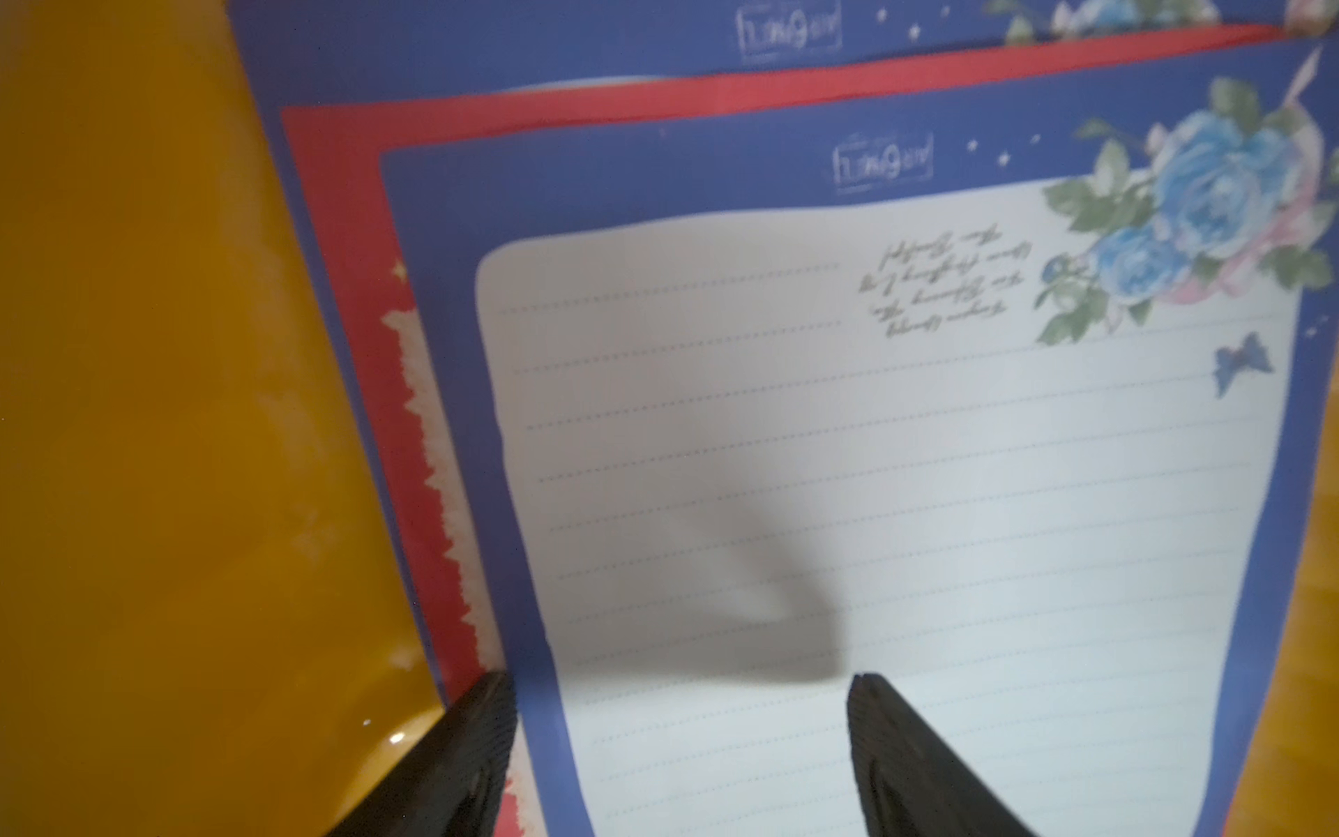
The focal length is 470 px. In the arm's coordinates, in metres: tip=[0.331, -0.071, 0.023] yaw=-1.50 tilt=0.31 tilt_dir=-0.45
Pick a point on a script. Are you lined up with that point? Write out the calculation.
Script: at (933, 285)
Where the gripper would land: (673, 679)
Offset right in the picture ≈ 0.044 m
Offset up in the picture ≈ 0.075 m
Picture right, in the arm's axes = (cos(yaw), sin(yaw)) = (cos(-1.50), sin(-1.50)) = (0.071, -0.997)
Picture up, in the arm's axes = (-sin(yaw), cos(yaw)) = (0.997, 0.071)
Move = offset right × picture right + offset up × picture up = 0.044 × (0.071, -0.997) + 0.075 × (0.997, 0.071) = (0.078, -0.039) m
Goal = tip + move = (0.331, -0.071) + (0.078, -0.039) = (0.409, -0.110) m
Length of the move = √(0.078² + (-0.039)²) = 0.087 m
Lined up (within 0.02 m)? 0.087 ≥ 0.02, so no
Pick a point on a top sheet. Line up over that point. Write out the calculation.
Top sheet: at (871, 507)
Where the gripper would land: (673, 679)
Offset right in the picture ≈ 0.038 m
Offset up in the picture ≈ 0.036 m
Picture right, in the arm's axes = (cos(yaw), sin(yaw)) = (cos(-1.50), sin(-1.50)) = (0.071, -0.997)
Picture up, in the arm's axes = (-sin(yaw), cos(yaw)) = (0.997, 0.071)
Move = offset right × picture right + offset up × picture up = 0.038 × (0.071, -0.997) + 0.036 × (0.997, 0.071) = (0.039, -0.035) m
Goal = tip + move = (0.331, -0.071) + (0.039, -0.035) = (0.370, -0.106) m
Length of the move = √(0.039² + (-0.035)²) = 0.052 m
Lined up to begin with (within 0.02 m)? 0.052 ≥ 0.02, so no
